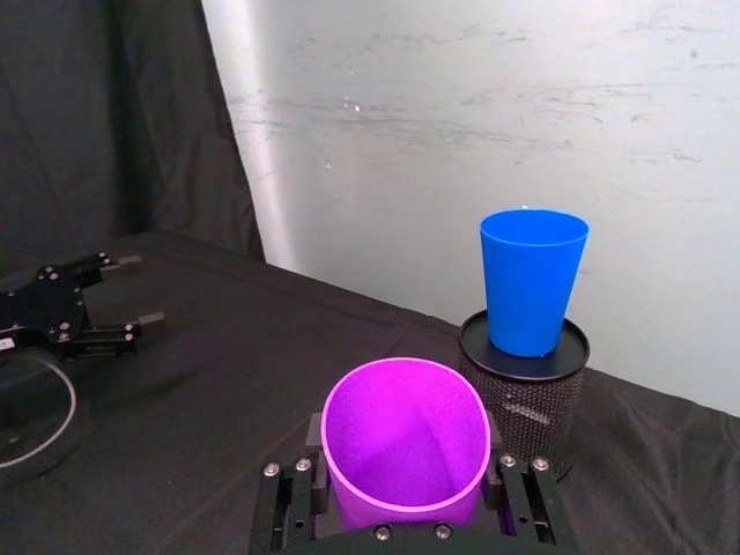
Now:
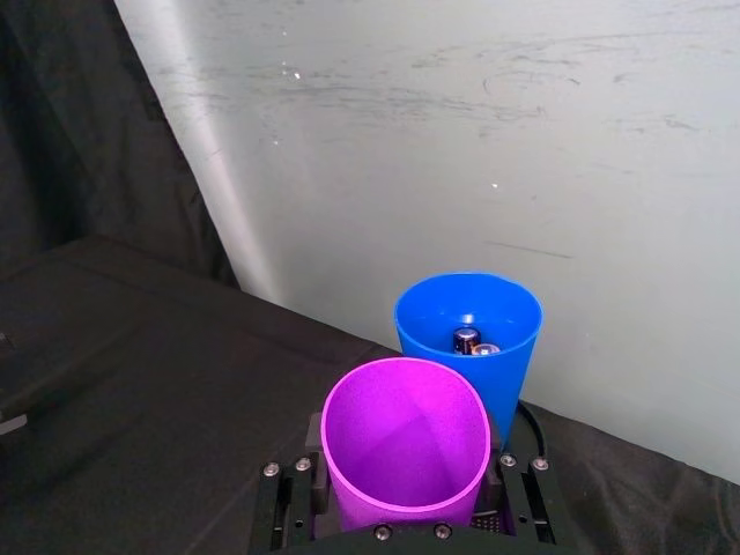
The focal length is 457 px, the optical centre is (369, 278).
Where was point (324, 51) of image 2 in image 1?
[384, 88]
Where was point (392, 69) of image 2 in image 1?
[443, 106]
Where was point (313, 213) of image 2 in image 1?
[354, 231]
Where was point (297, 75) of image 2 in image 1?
[357, 108]
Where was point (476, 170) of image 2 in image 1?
[509, 193]
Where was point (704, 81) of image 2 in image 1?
[704, 122]
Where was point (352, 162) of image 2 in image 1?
[397, 184]
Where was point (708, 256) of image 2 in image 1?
[710, 271]
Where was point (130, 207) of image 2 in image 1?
[191, 212]
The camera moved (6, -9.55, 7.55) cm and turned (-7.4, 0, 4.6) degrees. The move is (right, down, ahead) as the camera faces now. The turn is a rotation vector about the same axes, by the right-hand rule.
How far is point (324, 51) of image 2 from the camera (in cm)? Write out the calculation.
In image 1: (384, 88)
Lens distortion: small
Without the rotation = (384, 88) rotated by (7.4, 0, -4.6) degrees = (366, 14)
Shift in x = 366 − 324 = 42 px
Pixels from centre = 366 − 369 = -3 px
Depth = (focal length × move right − pixels from centre × move ahead) ÷ shift = (457 × 6 − (-3) × 7.55) ÷ 42 = (2742 − (-22.65)) ÷ 42 = 2764.65 ÷ 42 = 65.8 cm
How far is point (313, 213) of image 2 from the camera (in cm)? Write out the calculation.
In image 1: (354, 231)
Lens distortion: small
Without the rotation = (354, 231) rotated by (7.4, 0, -4.6) degrees = (347, 172)
Shift in y = 172 − 213 = -41 px
Pixels from centre = 172 − 278 = -106 px
Depth = (focal length × move down − pixels from centre × move ahead) ÷ shift = (457 × (-9.55) − (-106) × 7.55) ÷ (-41) = (-4364.35 − (-800.3)) ÷ (-41) = -3564.05 ÷ (-41) = 86.9 cm
